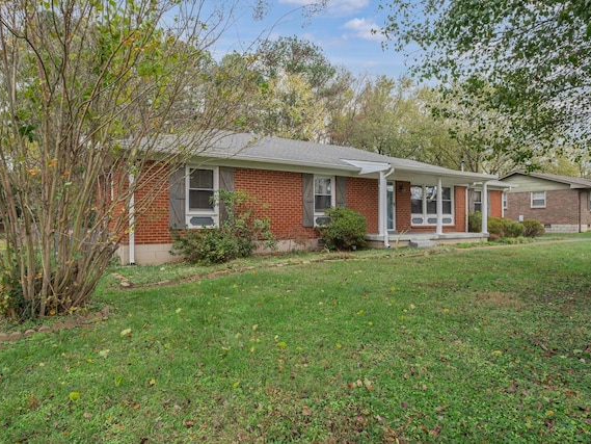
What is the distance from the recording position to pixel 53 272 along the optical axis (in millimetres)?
4292

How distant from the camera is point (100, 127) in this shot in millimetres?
3789

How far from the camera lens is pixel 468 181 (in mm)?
15139

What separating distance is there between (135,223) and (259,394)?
280 cm

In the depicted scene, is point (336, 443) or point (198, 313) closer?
point (336, 443)

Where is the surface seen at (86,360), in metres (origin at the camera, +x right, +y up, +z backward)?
(-1.88, -1.24, -3.32)

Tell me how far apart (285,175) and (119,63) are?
741 centimetres

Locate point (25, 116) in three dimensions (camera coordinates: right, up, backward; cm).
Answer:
(-277, 107, -377)

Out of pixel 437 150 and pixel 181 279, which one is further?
pixel 437 150

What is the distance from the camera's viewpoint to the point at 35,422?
2.44 m

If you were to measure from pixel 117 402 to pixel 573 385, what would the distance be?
352 cm

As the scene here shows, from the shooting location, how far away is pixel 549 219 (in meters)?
23.8

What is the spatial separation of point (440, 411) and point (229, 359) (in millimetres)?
1775

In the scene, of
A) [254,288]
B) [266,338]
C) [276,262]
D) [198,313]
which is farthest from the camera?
[276,262]

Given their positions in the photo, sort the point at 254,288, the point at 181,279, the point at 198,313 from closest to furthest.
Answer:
1. the point at 198,313
2. the point at 254,288
3. the point at 181,279

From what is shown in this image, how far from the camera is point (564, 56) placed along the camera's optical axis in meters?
5.11

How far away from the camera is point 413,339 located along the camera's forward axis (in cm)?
386

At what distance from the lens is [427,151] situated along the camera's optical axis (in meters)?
28.0

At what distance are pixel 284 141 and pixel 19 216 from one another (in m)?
10.7

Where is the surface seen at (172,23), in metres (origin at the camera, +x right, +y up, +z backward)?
(-1.43, 2.31, -4.31)

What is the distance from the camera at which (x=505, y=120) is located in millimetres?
6635

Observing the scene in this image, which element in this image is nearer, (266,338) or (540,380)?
(540,380)

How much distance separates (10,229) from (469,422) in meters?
4.76
